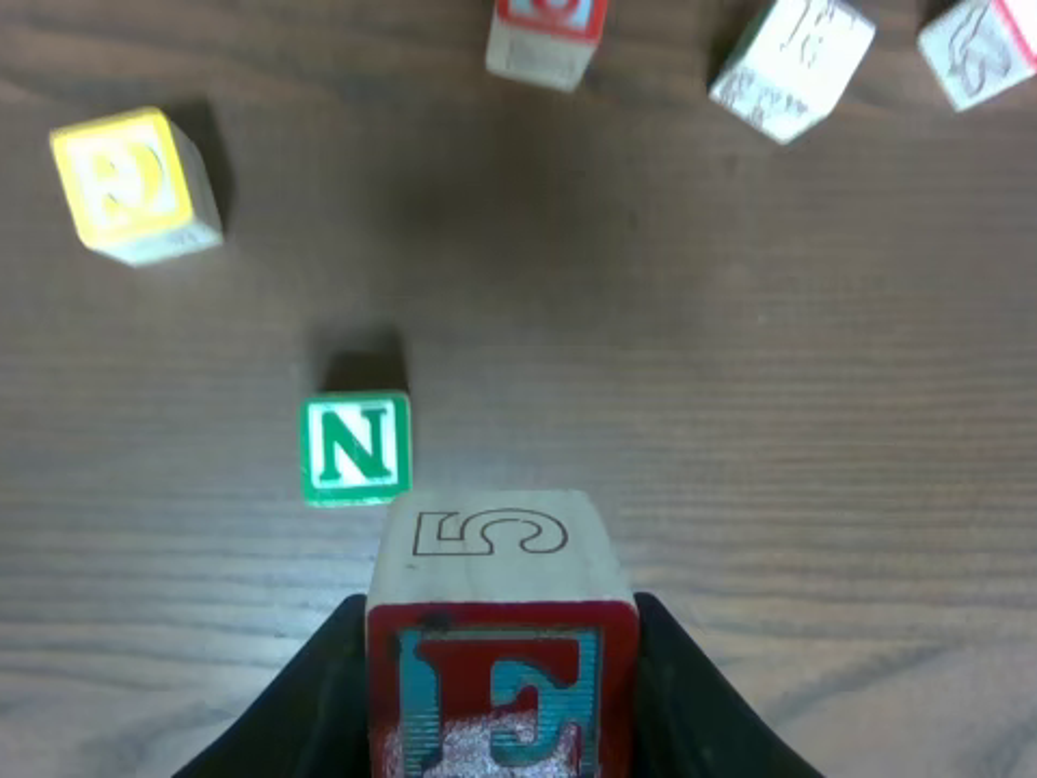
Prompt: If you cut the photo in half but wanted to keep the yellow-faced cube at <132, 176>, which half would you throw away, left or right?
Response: right

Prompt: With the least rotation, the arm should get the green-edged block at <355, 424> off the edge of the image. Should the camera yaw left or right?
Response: right

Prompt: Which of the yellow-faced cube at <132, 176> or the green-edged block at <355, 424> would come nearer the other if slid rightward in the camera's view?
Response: the yellow-faced cube

